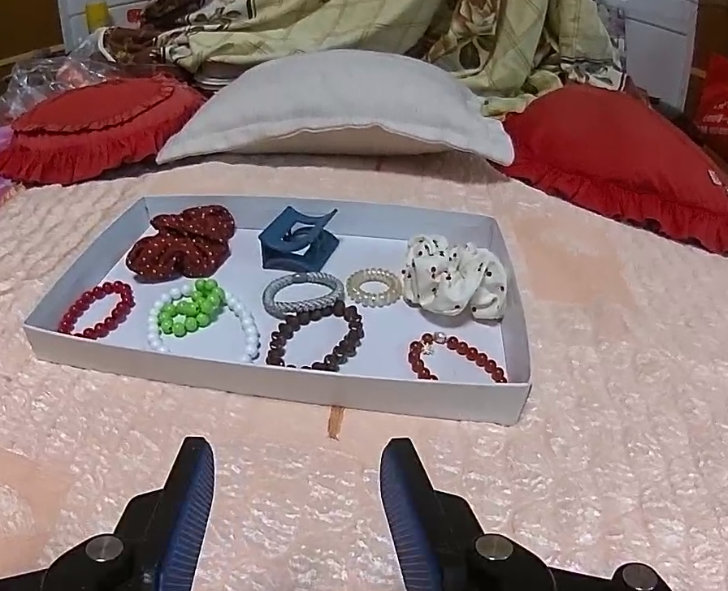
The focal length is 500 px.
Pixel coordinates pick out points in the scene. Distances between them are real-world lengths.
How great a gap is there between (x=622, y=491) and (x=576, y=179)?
0.413 metres

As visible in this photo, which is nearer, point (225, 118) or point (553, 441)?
point (553, 441)

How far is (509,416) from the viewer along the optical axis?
28.1 centimetres

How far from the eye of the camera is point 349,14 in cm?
93.2

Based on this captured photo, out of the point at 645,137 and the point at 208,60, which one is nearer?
the point at 645,137

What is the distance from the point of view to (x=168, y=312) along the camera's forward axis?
34.2 cm

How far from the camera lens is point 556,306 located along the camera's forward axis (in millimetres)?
381

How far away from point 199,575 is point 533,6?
1.138 meters

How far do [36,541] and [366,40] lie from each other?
955 millimetres

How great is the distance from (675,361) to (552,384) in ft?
0.396

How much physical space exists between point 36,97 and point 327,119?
0.729 meters

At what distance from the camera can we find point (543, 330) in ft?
1.173

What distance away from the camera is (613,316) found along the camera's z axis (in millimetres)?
374

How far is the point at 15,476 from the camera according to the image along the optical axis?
0.738 feet

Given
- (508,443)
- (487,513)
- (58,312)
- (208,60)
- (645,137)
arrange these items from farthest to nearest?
1. (208,60)
2. (645,137)
3. (58,312)
4. (508,443)
5. (487,513)

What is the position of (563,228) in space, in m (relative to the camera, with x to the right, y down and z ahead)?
(0.206, -0.070, 0.484)

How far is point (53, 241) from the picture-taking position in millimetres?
447

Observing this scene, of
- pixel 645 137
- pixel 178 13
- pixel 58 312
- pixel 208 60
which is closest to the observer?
pixel 58 312

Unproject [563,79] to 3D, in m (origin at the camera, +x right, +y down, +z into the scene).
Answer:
(0.472, -0.495, 1.015)

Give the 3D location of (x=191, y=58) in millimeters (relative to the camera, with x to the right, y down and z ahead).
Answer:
(-339, -500, 911)

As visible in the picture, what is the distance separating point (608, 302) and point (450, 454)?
21.6 centimetres

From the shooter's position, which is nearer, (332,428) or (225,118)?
(332,428)

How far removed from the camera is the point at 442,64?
40.42 inches
